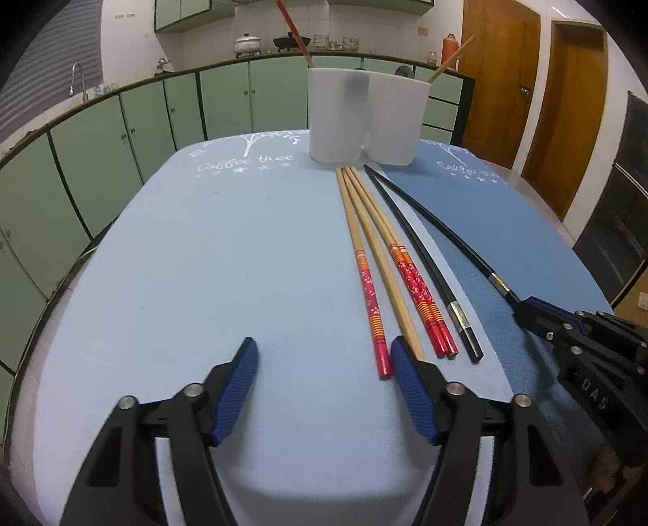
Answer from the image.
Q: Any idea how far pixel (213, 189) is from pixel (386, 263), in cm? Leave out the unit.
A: 19.8
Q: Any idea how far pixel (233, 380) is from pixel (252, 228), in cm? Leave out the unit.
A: 13.6
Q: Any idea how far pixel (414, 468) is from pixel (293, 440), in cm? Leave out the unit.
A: 5.8
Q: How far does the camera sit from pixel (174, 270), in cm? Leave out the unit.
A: 16.0
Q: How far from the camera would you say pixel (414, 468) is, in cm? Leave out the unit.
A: 8.2
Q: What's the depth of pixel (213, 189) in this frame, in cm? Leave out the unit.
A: 24.0
